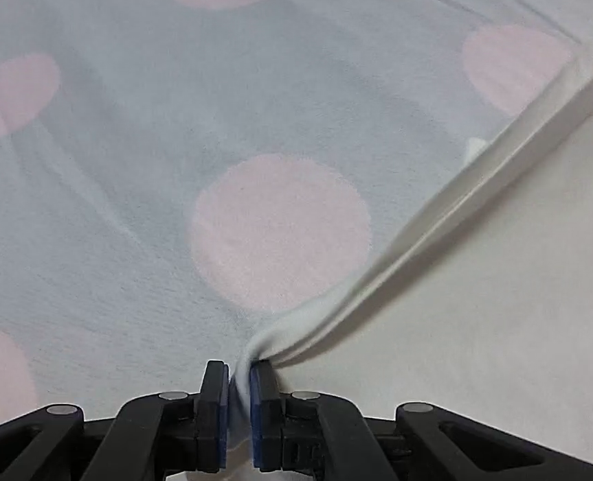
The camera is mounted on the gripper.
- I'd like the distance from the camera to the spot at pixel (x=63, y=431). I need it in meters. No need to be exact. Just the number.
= 0.08
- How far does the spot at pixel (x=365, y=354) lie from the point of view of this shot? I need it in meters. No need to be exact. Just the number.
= 0.17
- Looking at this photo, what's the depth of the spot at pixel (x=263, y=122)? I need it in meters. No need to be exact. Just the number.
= 0.22
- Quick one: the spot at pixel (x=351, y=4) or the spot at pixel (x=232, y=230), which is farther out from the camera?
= spot at pixel (x=351, y=4)
